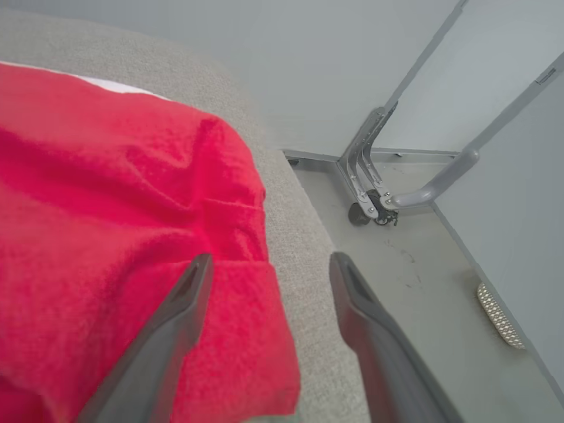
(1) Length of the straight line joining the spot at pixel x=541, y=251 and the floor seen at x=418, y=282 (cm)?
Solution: 25.1
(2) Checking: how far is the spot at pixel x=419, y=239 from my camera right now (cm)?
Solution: 85.1
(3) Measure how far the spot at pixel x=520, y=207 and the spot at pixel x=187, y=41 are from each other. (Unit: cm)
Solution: 73.5
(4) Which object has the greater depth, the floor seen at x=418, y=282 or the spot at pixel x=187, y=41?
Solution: floor seen at x=418, y=282
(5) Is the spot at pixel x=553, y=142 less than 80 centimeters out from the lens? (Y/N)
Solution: Y
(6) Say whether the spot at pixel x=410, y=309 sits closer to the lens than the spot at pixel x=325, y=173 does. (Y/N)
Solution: Y
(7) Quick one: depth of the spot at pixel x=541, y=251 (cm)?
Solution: 60.0
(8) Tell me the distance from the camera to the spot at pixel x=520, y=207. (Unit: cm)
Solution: 63.3
